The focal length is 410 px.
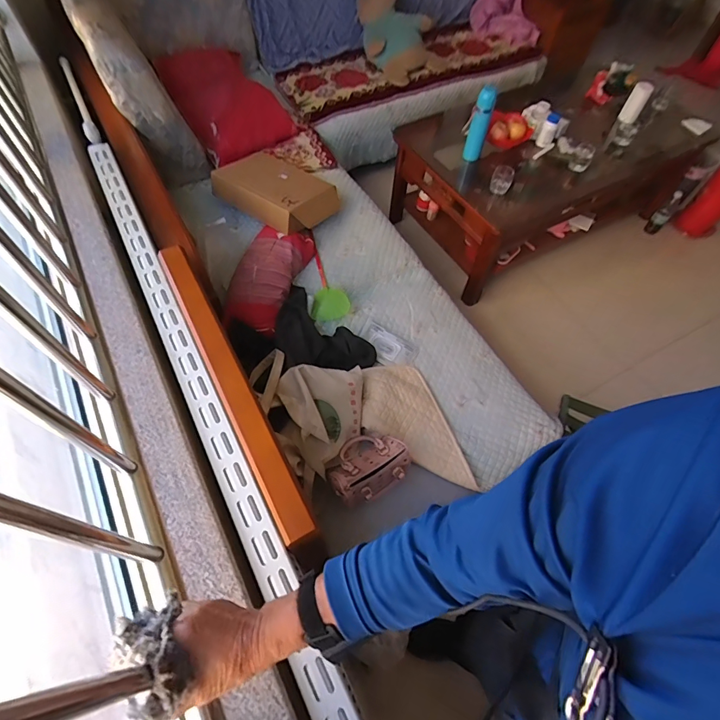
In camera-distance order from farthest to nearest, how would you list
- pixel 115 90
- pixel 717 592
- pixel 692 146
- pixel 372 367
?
pixel 692 146 > pixel 115 90 > pixel 372 367 > pixel 717 592

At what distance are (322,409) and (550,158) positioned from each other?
1.495 meters

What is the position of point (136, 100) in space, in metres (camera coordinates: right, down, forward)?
(-0.733, -0.850, 1.374)

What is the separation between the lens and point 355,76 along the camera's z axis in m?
2.218

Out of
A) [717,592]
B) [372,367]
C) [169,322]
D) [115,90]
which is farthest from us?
[115,90]

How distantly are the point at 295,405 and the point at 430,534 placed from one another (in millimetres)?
685

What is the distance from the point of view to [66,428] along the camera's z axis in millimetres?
443

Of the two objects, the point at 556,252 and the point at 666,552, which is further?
the point at 556,252

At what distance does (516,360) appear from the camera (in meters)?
2.110

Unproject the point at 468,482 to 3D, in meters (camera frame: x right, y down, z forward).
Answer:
(0.288, 0.325, 1.083)

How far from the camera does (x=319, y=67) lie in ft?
7.411

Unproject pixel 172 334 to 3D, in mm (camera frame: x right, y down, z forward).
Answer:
(-414, -55, 908)

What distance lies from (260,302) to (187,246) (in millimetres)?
250

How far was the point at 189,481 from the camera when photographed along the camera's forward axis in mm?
710

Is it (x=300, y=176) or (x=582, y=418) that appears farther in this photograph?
(x=300, y=176)

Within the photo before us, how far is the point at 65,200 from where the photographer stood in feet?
3.692

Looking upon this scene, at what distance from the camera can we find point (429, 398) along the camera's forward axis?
3.897 ft

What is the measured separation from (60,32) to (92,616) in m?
2.156

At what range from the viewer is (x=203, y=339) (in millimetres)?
851

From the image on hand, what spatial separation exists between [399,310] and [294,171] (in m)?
0.717

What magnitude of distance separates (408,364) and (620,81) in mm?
1944

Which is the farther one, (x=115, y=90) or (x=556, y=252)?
(x=556, y=252)

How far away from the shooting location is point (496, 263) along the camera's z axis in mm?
1739
